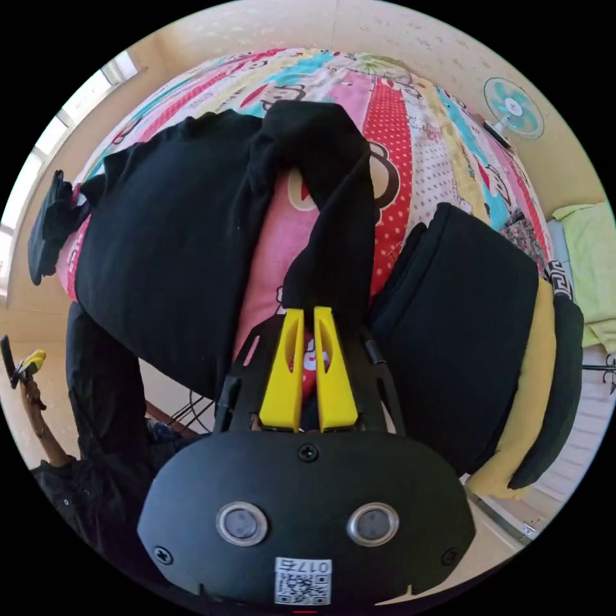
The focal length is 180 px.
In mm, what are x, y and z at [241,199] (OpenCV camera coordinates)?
(-93, -158, 209)

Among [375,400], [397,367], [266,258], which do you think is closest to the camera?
[375,400]

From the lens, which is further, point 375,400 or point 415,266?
point 415,266

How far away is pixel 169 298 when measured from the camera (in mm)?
207

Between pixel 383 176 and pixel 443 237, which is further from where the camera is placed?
pixel 383 176

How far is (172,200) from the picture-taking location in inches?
8.30

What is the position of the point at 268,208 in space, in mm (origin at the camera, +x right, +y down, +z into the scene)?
(-57, -150, 224)

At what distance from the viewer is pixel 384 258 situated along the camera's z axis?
0.742 ft

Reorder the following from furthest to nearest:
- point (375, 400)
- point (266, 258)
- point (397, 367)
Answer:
point (266, 258), point (397, 367), point (375, 400)

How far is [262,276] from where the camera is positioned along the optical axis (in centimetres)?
21.2

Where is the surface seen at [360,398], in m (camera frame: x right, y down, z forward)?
(0.021, 0.033, 0.065)

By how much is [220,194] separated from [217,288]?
146mm

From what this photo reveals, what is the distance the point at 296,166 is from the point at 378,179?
132mm

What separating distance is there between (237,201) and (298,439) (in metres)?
0.269

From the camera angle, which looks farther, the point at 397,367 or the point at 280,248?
the point at 280,248

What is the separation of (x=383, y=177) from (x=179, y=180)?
35.0 centimetres

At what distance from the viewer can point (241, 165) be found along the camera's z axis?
215 mm

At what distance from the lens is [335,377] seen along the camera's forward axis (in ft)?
0.242

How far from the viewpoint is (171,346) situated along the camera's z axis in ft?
0.685

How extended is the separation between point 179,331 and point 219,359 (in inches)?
2.80

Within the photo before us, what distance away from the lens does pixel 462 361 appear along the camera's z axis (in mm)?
137

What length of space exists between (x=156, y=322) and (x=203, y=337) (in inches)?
3.47

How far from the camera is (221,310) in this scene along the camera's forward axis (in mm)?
207
